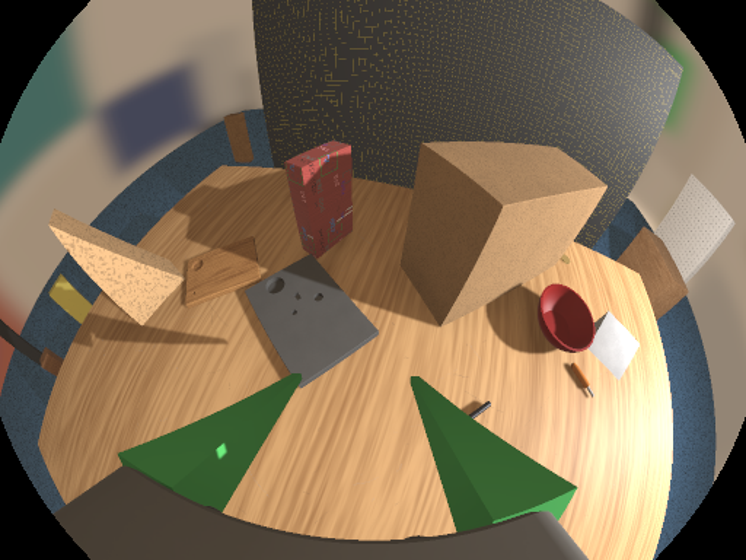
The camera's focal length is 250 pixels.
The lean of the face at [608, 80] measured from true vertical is 0°.
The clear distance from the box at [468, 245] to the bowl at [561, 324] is 2.9 centimeters.
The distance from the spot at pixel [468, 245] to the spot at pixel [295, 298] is 18.7 centimeters.
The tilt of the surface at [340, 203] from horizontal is 90°.
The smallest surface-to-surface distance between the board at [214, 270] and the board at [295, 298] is 0.8 centimeters.
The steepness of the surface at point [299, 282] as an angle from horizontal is 0°.
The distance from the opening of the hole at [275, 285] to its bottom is 0.7 centimeters.
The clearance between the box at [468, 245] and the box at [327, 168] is 8.8 centimeters.
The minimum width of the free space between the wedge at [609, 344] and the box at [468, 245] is 11.5 centimeters.
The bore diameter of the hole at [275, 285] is 2.4 centimeters.
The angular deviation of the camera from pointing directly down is 37°.
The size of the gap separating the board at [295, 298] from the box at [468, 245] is 6.5 centimeters.
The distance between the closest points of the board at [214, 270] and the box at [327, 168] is 6.4 centimeters.
